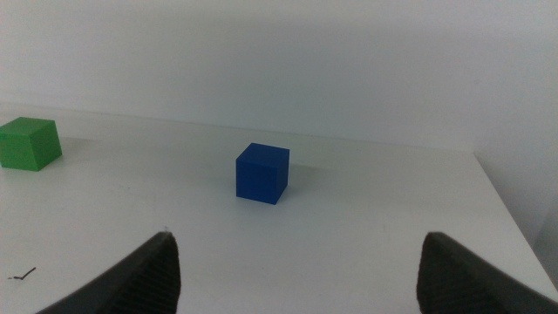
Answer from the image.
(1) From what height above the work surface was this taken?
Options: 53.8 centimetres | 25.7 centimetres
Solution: 25.7 centimetres
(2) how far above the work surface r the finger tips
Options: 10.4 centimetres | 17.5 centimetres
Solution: 17.5 centimetres
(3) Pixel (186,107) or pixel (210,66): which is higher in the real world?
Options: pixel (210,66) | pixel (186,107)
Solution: pixel (210,66)
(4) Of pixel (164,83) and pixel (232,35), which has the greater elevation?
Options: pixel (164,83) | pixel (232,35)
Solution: pixel (232,35)
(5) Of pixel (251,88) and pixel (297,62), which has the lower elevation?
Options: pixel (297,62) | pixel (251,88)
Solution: pixel (251,88)
